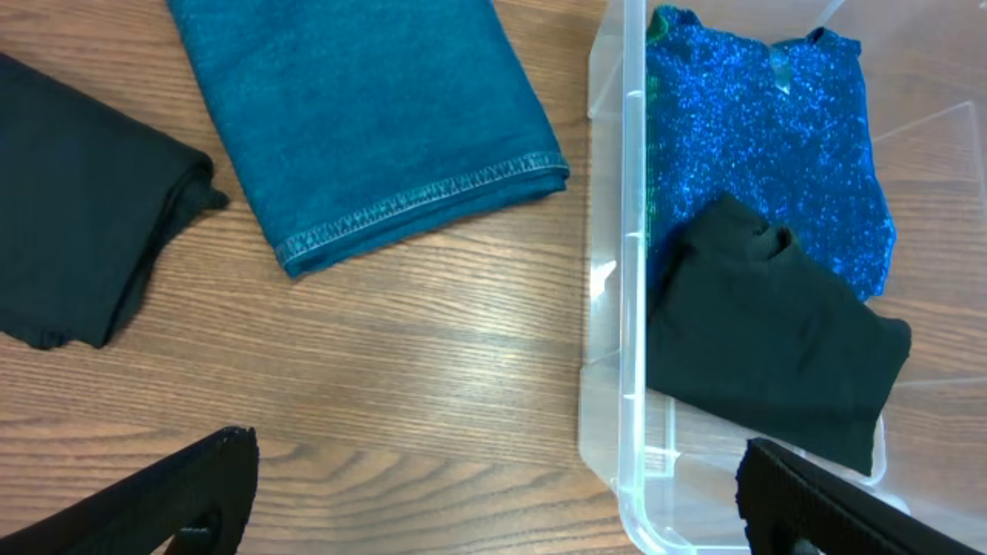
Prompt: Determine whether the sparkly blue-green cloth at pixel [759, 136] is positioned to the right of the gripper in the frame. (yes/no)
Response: yes

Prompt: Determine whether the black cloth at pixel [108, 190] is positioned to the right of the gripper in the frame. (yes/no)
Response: no

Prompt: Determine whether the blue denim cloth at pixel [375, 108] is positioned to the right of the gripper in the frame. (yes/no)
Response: no

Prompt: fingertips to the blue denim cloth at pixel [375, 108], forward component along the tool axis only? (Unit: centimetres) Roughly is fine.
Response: 28 centimetres

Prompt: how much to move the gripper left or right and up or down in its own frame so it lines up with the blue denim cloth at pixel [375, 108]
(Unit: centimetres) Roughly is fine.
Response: left: 8 centimetres; up: 3 centimetres

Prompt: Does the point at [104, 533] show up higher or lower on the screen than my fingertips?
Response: lower

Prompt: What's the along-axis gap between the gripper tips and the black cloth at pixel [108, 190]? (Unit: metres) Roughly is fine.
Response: 0.23 metres

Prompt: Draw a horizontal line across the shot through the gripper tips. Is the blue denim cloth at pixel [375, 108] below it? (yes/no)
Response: no

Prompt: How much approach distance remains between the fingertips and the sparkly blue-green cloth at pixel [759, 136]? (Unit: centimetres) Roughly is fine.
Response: 33 centimetres

